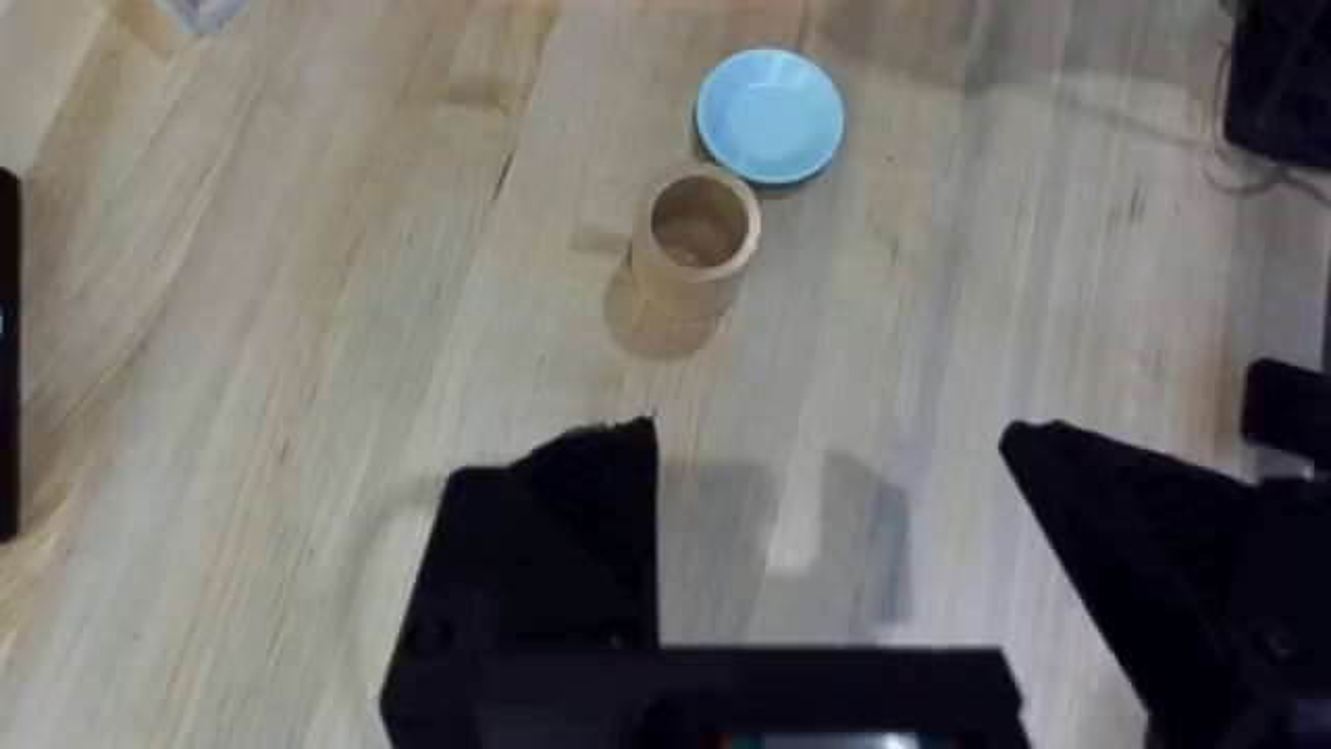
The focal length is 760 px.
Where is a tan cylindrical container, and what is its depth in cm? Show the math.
Pixel: (699, 221)
Edge pixels: (665, 310), (721, 169)
Size in the image = √((721 − 665)² + (310 − 169)²) = 152 px
Physical size ≈ 7.1 cm
Distance from the camera = focal length × physical size ÷ size in the image = 760 × 7.1 ÷ 152 = 35.5 cm
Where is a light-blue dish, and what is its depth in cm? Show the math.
Pixel: (770, 113)
Edge pixels: (697, 116), (843, 116)
Size in the image = 843 − 697 = 146 px
Physical size ≈ 7.8 cm
Distance from the camera = focal length × physical size ÷ size in the image = 760 × 7.8 ÷ 146 = 40.6 cm
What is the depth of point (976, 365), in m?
0.393
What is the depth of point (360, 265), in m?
0.383
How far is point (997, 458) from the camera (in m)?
0.383
